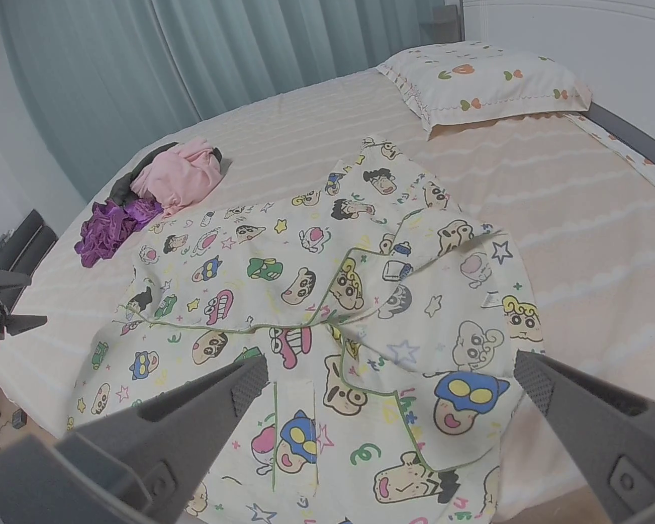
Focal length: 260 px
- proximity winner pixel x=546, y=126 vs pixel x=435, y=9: Pixel x=546, y=126.
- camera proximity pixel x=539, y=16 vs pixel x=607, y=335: Pixel x=607, y=335.
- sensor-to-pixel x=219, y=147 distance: 80 cm.
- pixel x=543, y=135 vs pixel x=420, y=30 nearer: Pixel x=543, y=135.
